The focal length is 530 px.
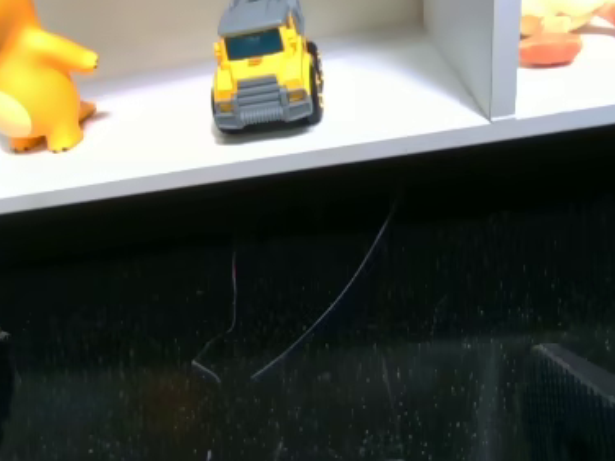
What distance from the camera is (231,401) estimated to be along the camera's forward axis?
278 mm

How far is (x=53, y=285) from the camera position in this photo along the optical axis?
380 mm

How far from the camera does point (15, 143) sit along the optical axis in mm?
354

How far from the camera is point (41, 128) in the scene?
0.338 m

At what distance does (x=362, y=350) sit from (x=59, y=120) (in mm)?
246

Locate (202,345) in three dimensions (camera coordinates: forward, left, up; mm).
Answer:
(311, 63, -68)

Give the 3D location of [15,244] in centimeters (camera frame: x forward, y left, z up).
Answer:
(43.3, 25.4, -1.3)

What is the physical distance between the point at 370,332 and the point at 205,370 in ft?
0.311

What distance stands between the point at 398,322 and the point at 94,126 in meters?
0.256

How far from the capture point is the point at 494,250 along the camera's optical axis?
34.5 centimetres

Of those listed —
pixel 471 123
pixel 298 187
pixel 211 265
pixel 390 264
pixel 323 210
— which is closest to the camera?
pixel 471 123

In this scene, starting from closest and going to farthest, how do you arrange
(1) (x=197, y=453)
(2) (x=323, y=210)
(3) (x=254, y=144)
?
(1) (x=197, y=453), (3) (x=254, y=144), (2) (x=323, y=210)

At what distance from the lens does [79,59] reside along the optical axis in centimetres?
33.1

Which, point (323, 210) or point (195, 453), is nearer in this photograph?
point (195, 453)

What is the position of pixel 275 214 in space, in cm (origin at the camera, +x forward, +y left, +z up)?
(41.0, 2.6, 1.2)

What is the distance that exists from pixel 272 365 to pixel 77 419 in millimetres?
111

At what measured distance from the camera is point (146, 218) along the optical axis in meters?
0.435

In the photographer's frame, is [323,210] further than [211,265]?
Yes

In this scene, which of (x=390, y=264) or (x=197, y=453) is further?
(x=390, y=264)

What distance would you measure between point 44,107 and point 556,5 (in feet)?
1.072

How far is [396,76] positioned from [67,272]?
0.920 feet

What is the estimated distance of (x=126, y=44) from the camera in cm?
45.2

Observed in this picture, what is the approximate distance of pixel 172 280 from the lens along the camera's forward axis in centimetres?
36.4
